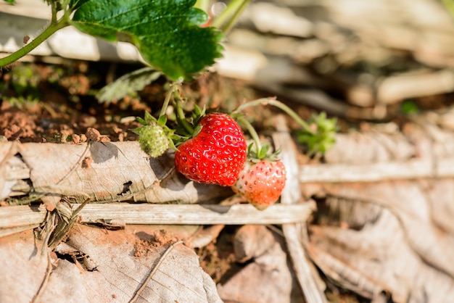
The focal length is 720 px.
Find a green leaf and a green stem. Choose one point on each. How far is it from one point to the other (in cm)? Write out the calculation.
Green leaf: at (128, 85), depth: about 32.5 cm
Green stem: at (279, 106), depth: about 31.3 cm
Offset across the image: about 6.8 cm
Depth offset = 32.5 - 31.3 = 1.2 cm
Straight-line distance = sqrt(offset across the image^2 + depth offset^2) = sqrt(6.8^2 + 1.2^2) = 6.9 cm
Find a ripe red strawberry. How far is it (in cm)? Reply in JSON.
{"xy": [213, 151], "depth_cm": 27.2}
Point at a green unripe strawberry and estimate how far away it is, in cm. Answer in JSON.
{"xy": [153, 140], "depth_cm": 26.3}
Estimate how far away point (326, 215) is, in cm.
33.4
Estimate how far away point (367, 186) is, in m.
0.343
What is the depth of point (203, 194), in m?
0.293
